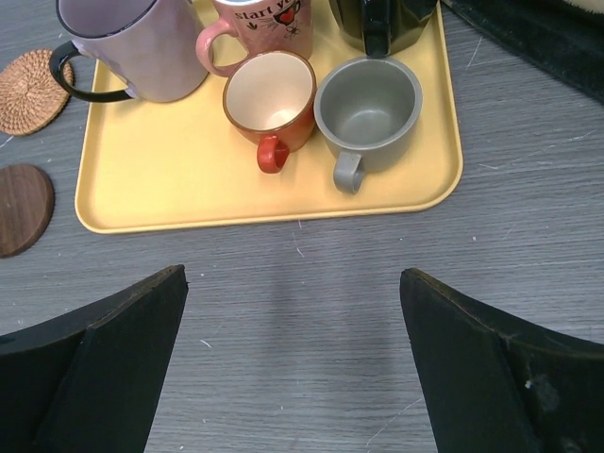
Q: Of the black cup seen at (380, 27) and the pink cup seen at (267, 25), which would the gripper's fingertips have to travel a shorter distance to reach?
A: The black cup.
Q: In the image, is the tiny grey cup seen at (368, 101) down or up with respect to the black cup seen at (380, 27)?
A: Down.
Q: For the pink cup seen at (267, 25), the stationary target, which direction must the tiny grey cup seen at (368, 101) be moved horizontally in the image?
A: Left.
